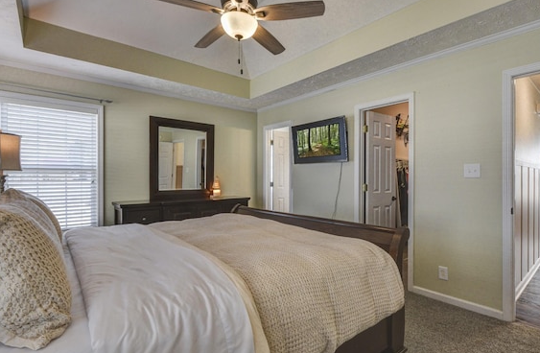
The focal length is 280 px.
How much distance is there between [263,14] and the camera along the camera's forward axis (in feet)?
7.05

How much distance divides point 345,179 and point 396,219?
120 cm

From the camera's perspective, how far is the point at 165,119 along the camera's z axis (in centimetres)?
415

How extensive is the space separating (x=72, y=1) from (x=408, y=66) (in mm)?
3451

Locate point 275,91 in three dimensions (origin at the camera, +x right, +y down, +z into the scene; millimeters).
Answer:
(90, -1223, 4089)

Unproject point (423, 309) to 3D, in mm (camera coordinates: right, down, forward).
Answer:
(1403, 1210, 2547)

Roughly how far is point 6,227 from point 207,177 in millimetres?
3724

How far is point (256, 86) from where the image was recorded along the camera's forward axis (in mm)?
4339

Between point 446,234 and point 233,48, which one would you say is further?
point 233,48

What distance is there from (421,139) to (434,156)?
230 millimetres

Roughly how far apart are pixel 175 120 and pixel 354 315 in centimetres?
371

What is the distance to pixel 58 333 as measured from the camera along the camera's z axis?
831 mm

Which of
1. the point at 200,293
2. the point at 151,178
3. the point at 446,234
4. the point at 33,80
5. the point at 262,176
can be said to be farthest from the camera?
the point at 262,176

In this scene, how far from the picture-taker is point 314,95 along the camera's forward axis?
415 cm

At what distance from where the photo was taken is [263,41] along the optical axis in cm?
254

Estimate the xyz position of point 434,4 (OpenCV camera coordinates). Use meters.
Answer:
(1.39, -1.46, 2.34)

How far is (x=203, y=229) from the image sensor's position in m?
2.22

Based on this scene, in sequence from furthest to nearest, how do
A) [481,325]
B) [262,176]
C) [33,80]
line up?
[262,176] → [33,80] → [481,325]

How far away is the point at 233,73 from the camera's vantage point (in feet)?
13.8

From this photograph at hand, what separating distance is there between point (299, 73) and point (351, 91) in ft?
2.33

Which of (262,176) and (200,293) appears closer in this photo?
(200,293)

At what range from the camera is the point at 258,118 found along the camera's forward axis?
5.25m
